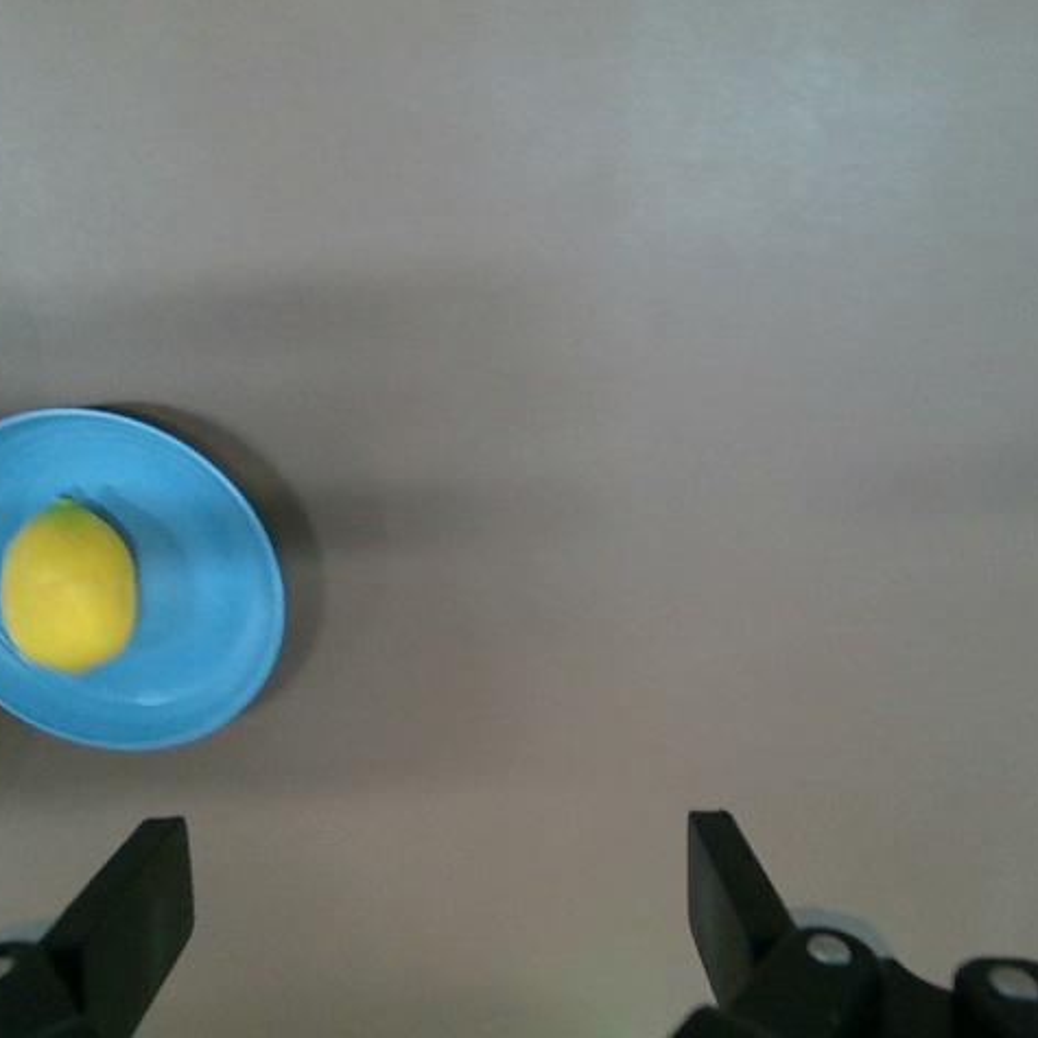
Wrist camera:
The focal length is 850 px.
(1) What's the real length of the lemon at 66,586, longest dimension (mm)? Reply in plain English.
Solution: The length of the lemon at 66,586 is about 88 mm.
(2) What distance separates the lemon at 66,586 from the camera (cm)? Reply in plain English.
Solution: From the lens, the lemon at 66,586 is about 41.1 cm away.
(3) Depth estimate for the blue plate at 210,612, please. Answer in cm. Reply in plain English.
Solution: The distance between the lens and the blue plate at 210,612 is 47.0 cm.
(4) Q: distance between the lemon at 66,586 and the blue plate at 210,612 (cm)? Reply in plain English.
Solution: From the lemon at 66,586 to the blue plate at 210,612 it is 8.0 cm.
